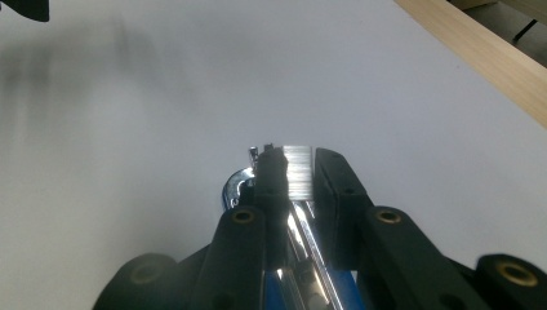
Guess how far the spot at pixel column 236, row 269 is from the lens. Give it in inches. ~2.1 inches
Need depth of the spot at pixel column 372, row 138 from the camera. Give it in inches. ~8.4 inches
Which object, the spot at pixel column 239, row 88 or the spot at pixel column 115, row 211, has more distance to the camera? the spot at pixel column 239, row 88
What is the depth value of the spot at pixel column 369, row 176? Give it in inches. ~7.6 inches
Could you tell me how far apart the spot at pixel column 369, row 176 and the spot at pixel column 125, row 17 really are? Give it in inches. ~12.9 inches
Distance of the spot at pixel column 125, row 17 from the lens? Give it in inches. ~12.9 inches
